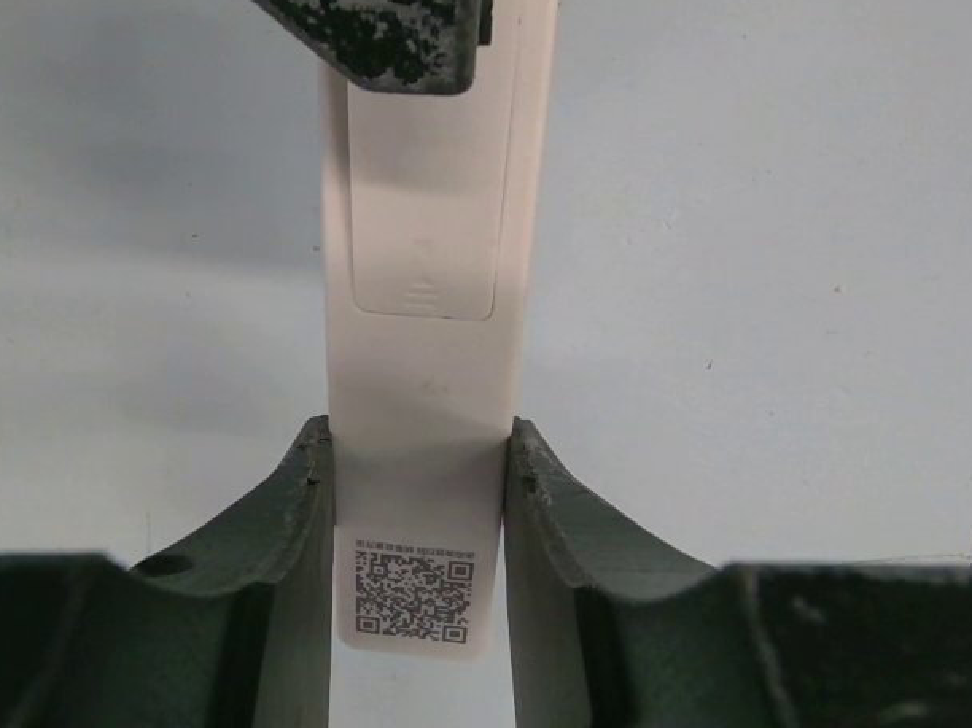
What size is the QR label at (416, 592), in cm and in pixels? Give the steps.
Actual span ≈ 2.5 cm
Edge pixels: (356, 586), (472, 599)
Apparent span = √((472 − 356)² + (599 − 586)²) = 117 px
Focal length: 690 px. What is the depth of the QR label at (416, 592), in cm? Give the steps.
Distance from the camera = focal length × actual span / apparent span = 690 × 2.5 / 117 = 14.7 cm
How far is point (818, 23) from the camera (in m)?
0.201
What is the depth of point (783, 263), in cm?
21.8
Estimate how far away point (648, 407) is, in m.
0.238
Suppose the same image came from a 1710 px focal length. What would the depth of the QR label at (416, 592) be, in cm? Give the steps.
Distance from the camera = focal length × actual span / apparent span = 1710 × 2.5 / 117 = 36.5 cm
